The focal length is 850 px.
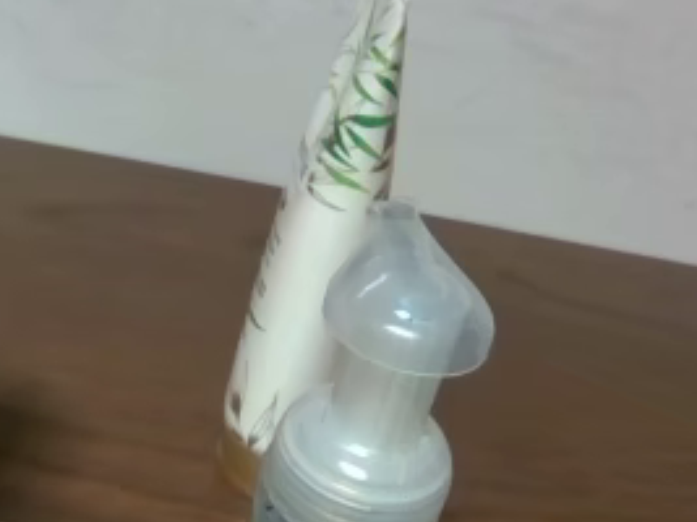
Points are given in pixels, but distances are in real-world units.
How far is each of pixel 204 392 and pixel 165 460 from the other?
0.050m

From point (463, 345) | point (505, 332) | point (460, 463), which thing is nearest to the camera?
point (463, 345)

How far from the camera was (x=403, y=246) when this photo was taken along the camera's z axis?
18.7cm

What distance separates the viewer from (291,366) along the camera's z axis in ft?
1.001

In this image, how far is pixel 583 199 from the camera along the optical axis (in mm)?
605

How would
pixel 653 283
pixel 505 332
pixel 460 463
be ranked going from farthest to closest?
1. pixel 653 283
2. pixel 505 332
3. pixel 460 463

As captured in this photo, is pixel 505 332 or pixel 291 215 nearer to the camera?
pixel 291 215

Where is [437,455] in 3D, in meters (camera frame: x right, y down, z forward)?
(0.018, 0.041, 0.182)

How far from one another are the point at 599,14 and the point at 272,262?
331mm

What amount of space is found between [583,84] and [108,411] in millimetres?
365

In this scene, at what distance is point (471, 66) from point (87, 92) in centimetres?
24.8

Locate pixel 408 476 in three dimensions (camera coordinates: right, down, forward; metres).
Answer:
(0.012, 0.044, 0.174)

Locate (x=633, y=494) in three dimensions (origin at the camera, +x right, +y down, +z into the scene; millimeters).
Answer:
(126, 106, 403)

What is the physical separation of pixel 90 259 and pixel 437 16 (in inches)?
10.09

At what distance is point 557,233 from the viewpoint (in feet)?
2.025

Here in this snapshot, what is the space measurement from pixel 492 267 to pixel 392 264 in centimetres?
39.8

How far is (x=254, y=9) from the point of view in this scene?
536 mm

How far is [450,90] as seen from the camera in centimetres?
56.5

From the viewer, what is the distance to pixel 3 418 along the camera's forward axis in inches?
13.41

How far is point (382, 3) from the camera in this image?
25.8 cm

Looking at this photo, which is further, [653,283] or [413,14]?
[653,283]

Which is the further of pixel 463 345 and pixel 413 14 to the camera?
pixel 413 14

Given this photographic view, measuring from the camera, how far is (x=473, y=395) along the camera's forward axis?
0.441m
